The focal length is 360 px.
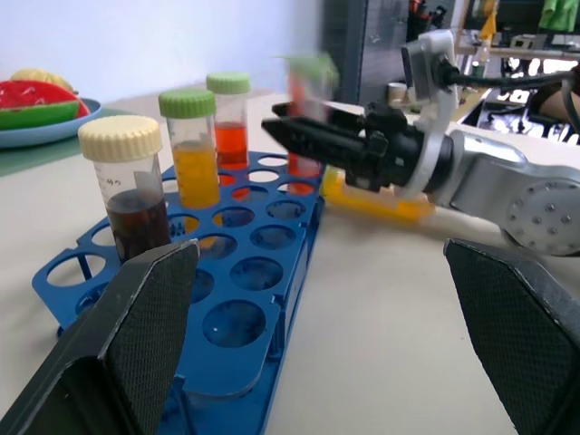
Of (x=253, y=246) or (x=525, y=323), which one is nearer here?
(x=525, y=323)

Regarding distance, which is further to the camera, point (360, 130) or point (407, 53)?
point (360, 130)

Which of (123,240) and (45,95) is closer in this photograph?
(123,240)

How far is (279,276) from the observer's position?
192 mm

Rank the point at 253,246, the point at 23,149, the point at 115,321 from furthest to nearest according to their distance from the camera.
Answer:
the point at 23,149
the point at 253,246
the point at 115,321

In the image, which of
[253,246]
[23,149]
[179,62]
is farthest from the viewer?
[179,62]

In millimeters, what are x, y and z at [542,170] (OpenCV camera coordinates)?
(173, -33, 244)

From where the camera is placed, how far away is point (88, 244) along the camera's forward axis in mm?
211

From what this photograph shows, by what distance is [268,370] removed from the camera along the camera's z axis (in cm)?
18.5

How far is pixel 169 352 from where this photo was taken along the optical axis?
79 millimetres

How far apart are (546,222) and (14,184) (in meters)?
0.497

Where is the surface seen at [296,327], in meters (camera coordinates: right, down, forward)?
(0.004, 0.066, 0.217)

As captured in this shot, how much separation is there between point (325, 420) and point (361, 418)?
1.7 centimetres

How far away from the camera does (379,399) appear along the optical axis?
17.7cm

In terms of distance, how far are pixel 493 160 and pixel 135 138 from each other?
23.2 cm

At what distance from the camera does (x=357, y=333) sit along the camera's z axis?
212 millimetres

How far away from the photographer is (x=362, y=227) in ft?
1.024

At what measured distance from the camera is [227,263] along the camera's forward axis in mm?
198

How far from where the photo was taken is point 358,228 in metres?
0.311

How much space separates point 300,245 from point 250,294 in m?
0.050

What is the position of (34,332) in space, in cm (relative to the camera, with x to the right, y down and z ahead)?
(-15.0, 6.6, 20.8)

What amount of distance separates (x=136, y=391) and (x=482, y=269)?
0.252 feet

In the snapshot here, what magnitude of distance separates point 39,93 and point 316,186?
45.2 cm
